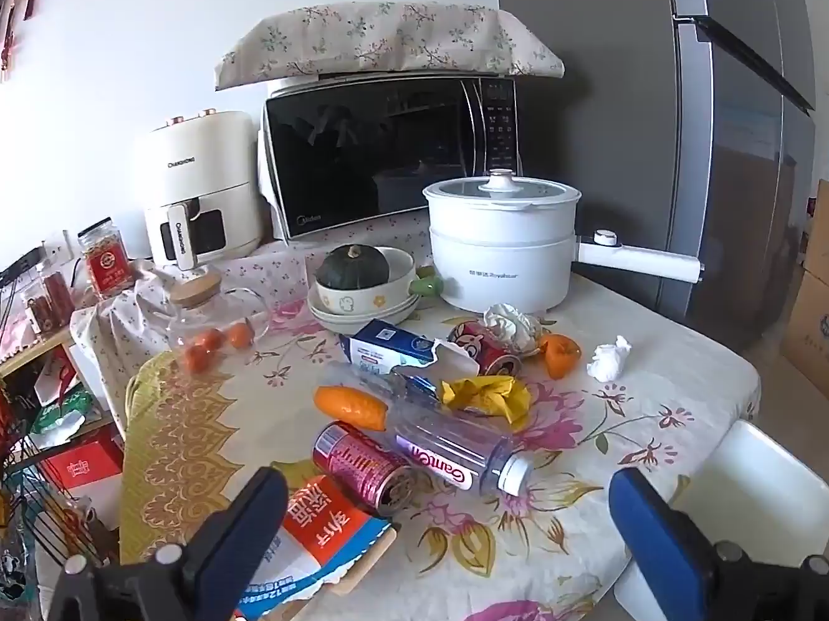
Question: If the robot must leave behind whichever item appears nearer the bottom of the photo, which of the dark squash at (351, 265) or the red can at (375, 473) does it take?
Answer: The dark squash.

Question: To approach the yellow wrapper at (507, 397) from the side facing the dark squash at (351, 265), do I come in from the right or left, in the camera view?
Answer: Left.

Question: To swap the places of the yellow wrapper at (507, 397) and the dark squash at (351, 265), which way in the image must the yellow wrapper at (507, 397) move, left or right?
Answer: Left.

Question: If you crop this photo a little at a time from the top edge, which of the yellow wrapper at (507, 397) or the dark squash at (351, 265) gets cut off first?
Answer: The dark squash.

